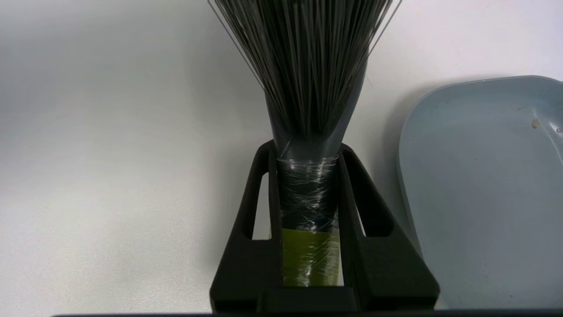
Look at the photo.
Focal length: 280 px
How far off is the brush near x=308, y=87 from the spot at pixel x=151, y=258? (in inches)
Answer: Just about 4.5 inches.
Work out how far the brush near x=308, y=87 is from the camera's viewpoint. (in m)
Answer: Looks like 0.084 metres.
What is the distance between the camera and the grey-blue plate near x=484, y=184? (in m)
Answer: Around 0.169 metres.
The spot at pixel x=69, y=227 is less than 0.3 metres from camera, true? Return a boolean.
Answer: True
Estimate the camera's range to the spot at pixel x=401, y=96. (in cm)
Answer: Maybe 18.0 centimetres.
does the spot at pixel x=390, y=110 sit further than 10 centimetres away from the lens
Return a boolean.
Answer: True
